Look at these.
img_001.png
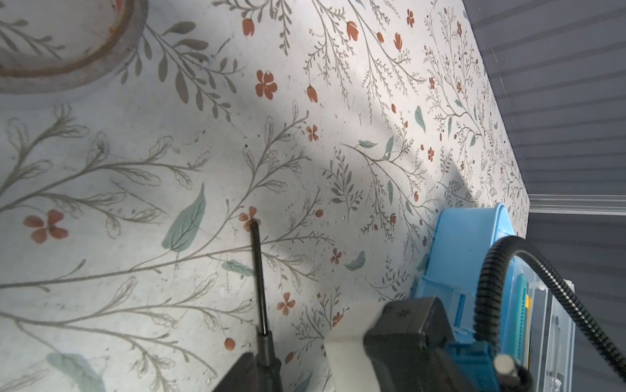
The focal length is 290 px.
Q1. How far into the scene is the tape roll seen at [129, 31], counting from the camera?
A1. About 11.9 cm

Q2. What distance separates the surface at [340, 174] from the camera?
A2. About 23.6 cm

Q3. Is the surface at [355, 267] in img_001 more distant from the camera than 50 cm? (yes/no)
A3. No

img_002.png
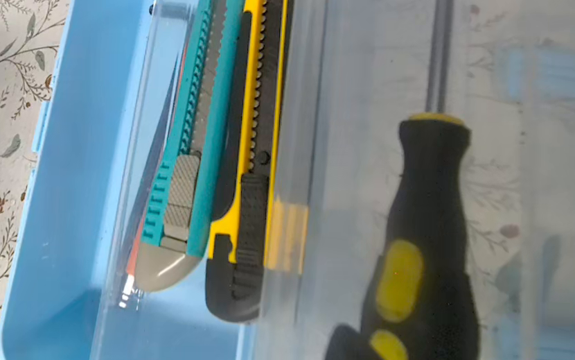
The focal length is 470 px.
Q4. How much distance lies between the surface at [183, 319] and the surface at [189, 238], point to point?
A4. About 11.1 cm

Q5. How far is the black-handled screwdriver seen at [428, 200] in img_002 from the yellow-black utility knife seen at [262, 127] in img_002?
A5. About 8.0 cm

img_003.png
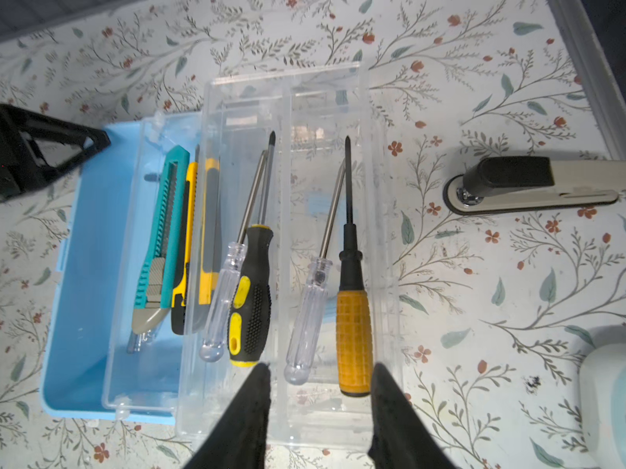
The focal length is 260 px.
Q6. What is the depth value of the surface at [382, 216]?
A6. About 29.3 cm

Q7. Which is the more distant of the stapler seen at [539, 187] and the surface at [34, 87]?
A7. The surface at [34, 87]

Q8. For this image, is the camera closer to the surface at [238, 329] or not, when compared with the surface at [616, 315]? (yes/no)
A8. Yes

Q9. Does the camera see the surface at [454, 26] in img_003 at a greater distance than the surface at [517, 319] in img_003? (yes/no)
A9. Yes

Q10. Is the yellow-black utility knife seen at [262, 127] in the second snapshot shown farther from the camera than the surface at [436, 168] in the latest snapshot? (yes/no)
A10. No

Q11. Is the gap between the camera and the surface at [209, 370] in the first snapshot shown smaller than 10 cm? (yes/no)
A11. No

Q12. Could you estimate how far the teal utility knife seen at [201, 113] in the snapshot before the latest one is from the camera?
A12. About 21.8 cm

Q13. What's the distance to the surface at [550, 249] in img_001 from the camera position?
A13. About 74.9 cm

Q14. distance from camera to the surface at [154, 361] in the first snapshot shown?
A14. About 14.7 cm

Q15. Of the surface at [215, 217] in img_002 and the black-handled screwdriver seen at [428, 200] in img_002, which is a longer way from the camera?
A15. The surface at [215, 217] in img_002

